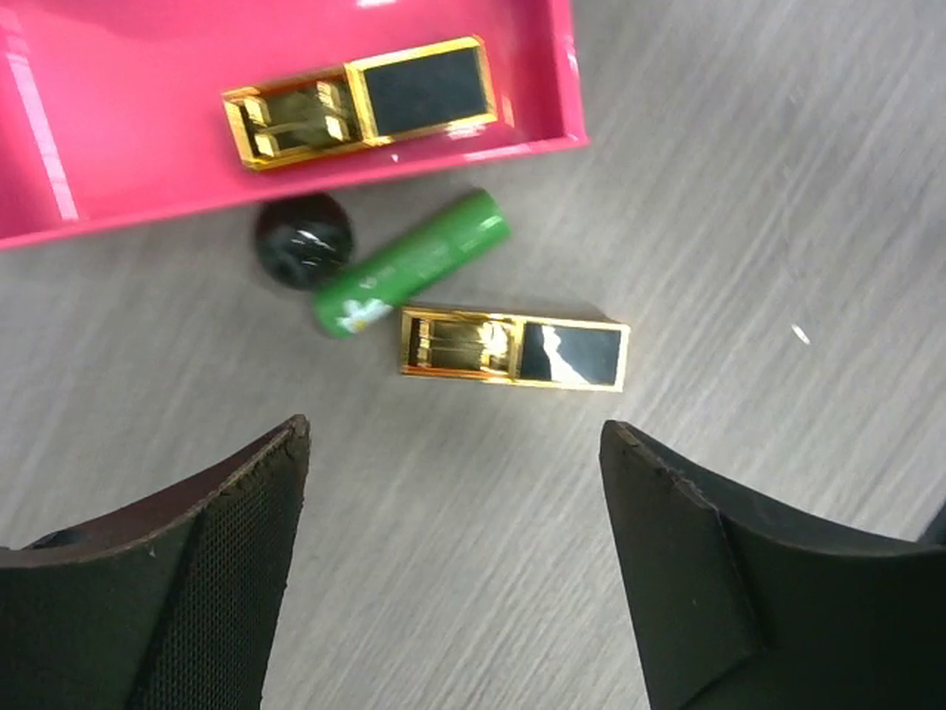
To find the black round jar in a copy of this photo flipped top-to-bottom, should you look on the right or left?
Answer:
Left.
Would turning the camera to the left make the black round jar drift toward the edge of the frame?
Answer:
No.
